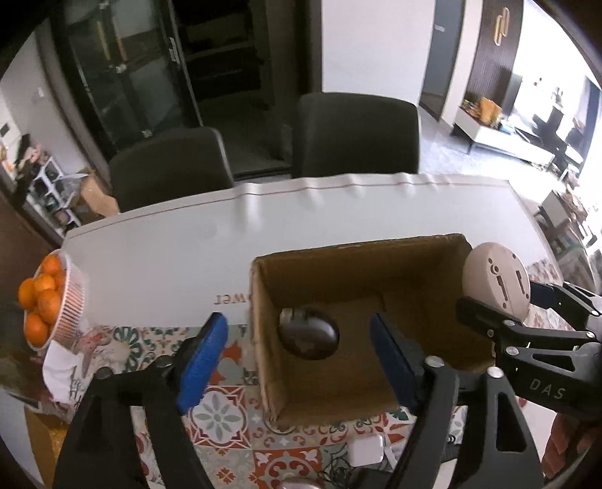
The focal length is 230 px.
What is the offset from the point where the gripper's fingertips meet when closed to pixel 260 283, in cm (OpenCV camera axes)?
(-3.6, -0.8, 8.8)

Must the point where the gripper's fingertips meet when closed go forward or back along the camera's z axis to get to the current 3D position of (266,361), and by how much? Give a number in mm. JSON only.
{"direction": "forward", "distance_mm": 47}

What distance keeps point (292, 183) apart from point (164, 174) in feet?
1.051

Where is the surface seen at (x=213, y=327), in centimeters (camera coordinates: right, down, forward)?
(-4.1, 3.5, 10.4)

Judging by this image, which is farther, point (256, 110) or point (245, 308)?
point (256, 110)

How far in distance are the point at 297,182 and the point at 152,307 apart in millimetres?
383

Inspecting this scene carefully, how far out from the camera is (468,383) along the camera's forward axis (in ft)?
0.201

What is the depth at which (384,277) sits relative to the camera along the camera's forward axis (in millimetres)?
278

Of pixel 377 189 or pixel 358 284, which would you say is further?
pixel 377 189

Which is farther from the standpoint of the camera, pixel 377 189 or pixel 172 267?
pixel 377 189

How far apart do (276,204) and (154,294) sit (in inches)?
11.57

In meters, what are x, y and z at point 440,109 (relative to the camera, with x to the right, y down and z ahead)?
(1.763, -1.820, 2.049)

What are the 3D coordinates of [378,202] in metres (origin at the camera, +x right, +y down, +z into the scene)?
(0.164, -0.110, 0.445)

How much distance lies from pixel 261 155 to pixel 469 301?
1.827 metres

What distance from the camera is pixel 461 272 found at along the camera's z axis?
0.724 ft

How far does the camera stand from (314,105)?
52.1cm

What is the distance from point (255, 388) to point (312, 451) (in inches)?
4.89

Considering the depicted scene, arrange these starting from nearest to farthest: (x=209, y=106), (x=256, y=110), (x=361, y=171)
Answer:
(x=361, y=171) < (x=256, y=110) < (x=209, y=106)

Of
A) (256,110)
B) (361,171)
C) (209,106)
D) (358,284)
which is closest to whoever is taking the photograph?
(358,284)

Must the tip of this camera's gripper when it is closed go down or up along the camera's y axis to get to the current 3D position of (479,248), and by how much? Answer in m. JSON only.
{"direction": "up", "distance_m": 0.040}

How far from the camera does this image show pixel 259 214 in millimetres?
440

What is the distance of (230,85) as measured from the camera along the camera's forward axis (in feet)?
7.533

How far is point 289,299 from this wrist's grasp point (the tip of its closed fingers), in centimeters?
17.2

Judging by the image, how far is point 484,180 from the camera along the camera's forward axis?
490 mm

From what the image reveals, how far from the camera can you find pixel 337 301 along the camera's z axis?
0.328 meters

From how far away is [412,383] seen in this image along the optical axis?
0.069 m

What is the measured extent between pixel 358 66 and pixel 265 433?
4.627ft
